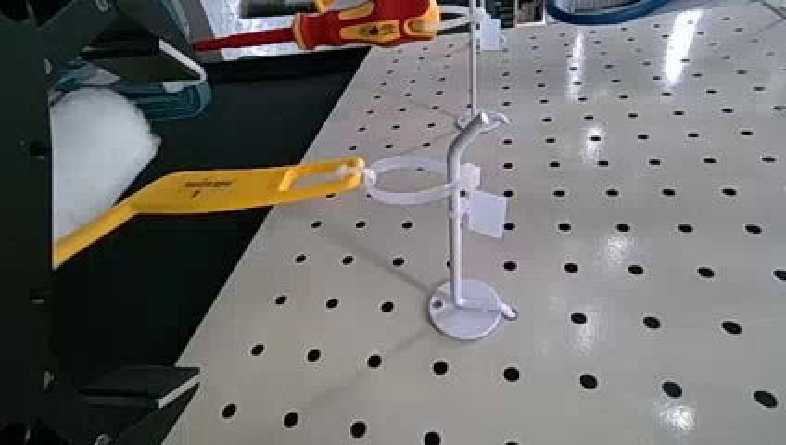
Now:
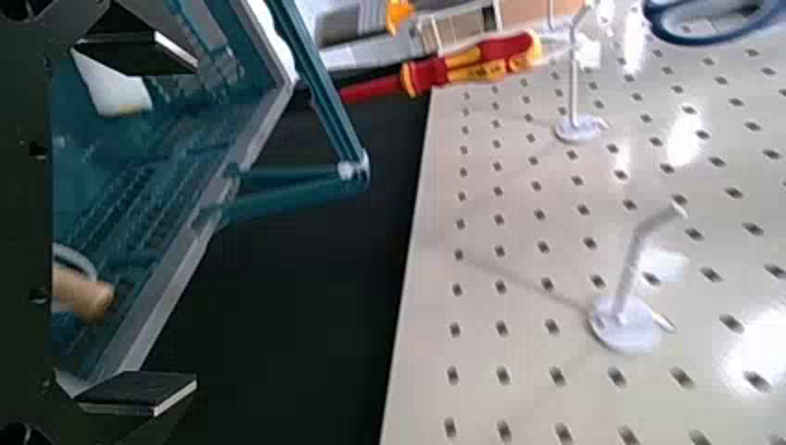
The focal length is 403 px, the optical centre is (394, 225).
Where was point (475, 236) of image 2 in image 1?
[341, 208]
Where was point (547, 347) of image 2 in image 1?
[375, 329]
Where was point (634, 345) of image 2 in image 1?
[468, 331]
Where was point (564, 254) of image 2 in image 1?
[427, 235]
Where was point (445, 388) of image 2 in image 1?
[246, 361]
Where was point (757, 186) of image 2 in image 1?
[635, 188]
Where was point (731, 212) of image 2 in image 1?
[606, 210]
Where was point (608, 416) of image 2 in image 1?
[417, 407]
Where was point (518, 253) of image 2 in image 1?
[378, 228]
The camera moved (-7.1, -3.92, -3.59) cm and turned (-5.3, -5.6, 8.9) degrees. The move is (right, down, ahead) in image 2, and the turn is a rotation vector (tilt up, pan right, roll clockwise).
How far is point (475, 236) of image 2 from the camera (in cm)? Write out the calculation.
Same point in image 1: (341, 208)
Lens distortion: small
Without the rotation = (341, 208) rotated by (5.3, 5.6, -8.9) degrees = (375, 176)
Disparity in x = 375 - 475 = -100 px
Pixels from centre = 375 - 394 = -19 px
Depth = (focal length * move right - pixels from centre * move ahead) / disparity = (403 * (-7.1) - (-19) * (-3.59)) / (-100) = (-2861.3 - 68.21) / (-100) = -2929.51 / (-100) = 29.3 cm
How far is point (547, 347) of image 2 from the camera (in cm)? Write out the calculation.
Same point in image 1: (375, 329)
Lens distortion: small
Without the rotation = (375, 329) rotated by (5.3, 5.6, -8.9) degrees = (427, 289)
Disparity in x = 427 - 547 = -120 px
Pixels from centre = 427 - 394 = 33 px
Depth = (focal length * move right - pixels from centre * move ahead) / disparity = (403 * (-7.1) - 33 * (-3.59)) / (-120) = (-2861.3 - (-118.47)) / (-120) = -2742.83 / (-120) = 22.9 cm
